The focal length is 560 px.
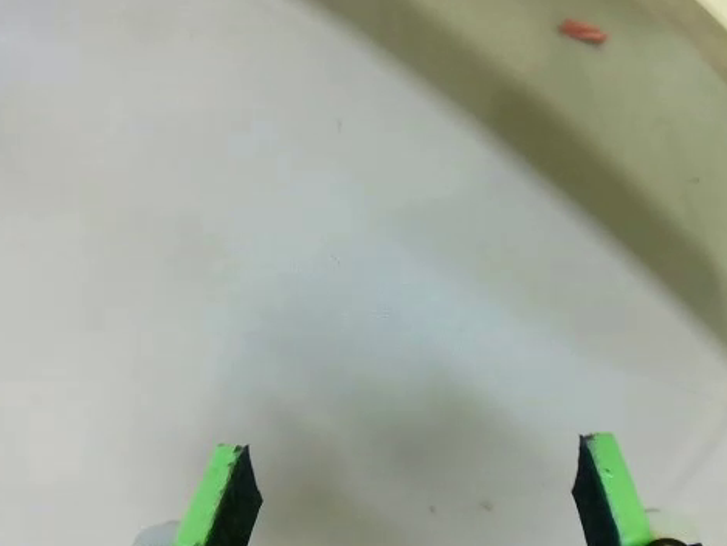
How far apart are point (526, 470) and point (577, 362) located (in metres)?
0.058

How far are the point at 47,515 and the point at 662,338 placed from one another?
32.7 centimetres

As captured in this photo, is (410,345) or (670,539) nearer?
(670,539)

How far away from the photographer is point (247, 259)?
0.249m

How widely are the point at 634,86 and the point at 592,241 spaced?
97mm

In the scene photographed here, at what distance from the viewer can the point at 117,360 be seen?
0.786 ft

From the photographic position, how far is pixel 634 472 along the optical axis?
0.253m

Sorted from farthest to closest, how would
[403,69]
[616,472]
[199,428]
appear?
[403,69] > [199,428] > [616,472]

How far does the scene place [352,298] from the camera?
0.251m

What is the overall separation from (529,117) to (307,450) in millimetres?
194

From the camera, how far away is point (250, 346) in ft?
0.805

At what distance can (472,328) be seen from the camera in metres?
0.254

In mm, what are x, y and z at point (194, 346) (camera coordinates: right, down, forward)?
(-76, 33, 243)

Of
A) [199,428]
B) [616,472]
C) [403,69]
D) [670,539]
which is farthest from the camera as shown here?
[403,69]

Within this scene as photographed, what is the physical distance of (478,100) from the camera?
265 mm

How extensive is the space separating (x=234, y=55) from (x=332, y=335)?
145 mm

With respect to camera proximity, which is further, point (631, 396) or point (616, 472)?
point (631, 396)

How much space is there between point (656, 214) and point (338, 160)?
168mm

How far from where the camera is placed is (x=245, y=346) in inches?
9.64

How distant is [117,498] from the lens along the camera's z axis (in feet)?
0.764

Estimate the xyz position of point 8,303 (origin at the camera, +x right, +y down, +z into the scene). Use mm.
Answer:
(-176, 13, 238)

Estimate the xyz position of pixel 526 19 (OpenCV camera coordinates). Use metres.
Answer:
(0.086, -0.138, 0.272)
